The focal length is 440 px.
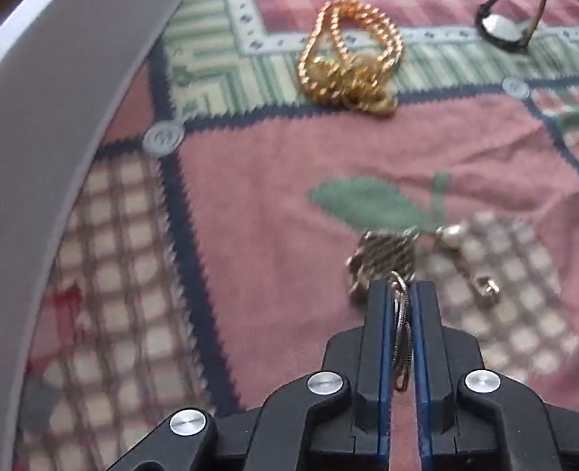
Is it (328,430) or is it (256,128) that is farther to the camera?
(256,128)

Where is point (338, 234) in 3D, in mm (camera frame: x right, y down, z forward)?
(23, -1, 215)

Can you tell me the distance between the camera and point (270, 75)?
0.861 ft

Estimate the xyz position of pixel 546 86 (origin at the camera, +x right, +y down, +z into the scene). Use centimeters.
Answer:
(19.9, -11.6, 29.2)

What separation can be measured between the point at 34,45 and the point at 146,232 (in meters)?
0.10

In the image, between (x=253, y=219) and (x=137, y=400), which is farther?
(x=253, y=219)

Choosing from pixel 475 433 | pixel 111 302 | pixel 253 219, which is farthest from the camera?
pixel 253 219

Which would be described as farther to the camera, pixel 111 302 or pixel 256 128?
pixel 256 128

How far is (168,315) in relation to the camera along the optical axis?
0.19m

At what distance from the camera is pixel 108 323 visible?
7.19 inches

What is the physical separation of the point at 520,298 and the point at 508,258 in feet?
0.08

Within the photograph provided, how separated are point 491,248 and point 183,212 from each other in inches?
6.21

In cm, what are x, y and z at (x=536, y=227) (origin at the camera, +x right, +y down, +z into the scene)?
(13.8, -0.2, 22.2)

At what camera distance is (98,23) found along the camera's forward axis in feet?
0.60

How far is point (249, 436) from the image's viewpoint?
72 mm

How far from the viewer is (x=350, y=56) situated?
0.28 metres

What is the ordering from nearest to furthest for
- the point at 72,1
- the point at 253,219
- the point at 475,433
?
the point at 475,433, the point at 72,1, the point at 253,219

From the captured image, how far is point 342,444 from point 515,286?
0.17 metres

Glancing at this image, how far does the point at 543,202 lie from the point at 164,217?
0.21 m

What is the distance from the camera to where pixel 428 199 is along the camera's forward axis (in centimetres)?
22.9

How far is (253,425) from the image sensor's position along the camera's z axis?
0.244 feet

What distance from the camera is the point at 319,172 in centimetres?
23.1

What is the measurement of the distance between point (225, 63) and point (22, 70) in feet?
0.50
